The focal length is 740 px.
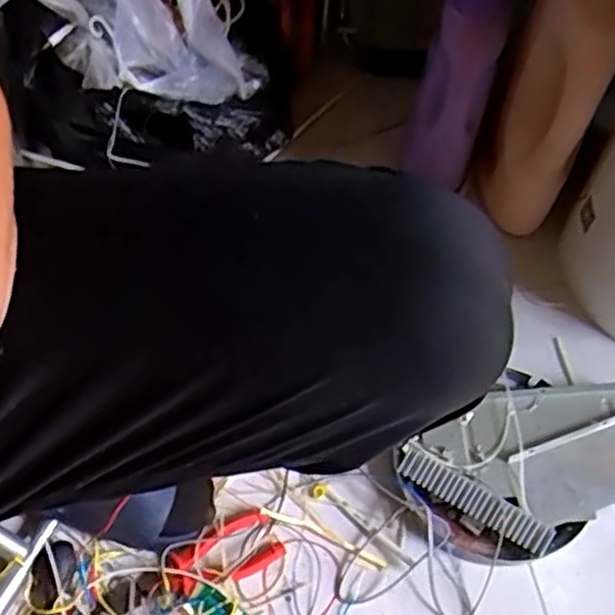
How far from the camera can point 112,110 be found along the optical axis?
2.492 ft

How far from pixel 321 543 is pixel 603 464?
291 millimetres

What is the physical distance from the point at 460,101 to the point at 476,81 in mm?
34

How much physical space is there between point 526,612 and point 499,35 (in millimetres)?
560

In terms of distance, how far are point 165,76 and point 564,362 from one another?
0.535m

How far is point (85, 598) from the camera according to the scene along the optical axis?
2.161 feet

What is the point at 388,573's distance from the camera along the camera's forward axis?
0.697m

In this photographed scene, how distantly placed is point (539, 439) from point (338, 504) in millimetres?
217

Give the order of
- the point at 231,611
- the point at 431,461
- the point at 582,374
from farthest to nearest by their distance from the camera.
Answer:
the point at 582,374 → the point at 431,461 → the point at 231,611

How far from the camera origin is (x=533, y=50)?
0.797 metres

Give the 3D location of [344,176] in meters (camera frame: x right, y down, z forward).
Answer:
(0.017, -0.061, 0.344)

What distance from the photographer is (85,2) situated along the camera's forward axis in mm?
799

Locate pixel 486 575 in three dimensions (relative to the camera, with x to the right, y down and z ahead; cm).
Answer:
(17.0, 25.4, 69.9)

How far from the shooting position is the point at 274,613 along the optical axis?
672mm

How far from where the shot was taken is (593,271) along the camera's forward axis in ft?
2.715

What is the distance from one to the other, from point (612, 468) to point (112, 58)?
0.677 meters

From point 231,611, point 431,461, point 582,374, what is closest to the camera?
point 231,611

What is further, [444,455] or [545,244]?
[545,244]

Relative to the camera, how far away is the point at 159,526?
0.672 meters

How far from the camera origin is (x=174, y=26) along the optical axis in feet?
2.576

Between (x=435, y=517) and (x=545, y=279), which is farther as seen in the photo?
(x=545, y=279)

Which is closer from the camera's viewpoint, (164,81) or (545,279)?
(164,81)

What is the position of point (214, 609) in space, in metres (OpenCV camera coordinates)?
(-0.084, 0.274, 0.660)
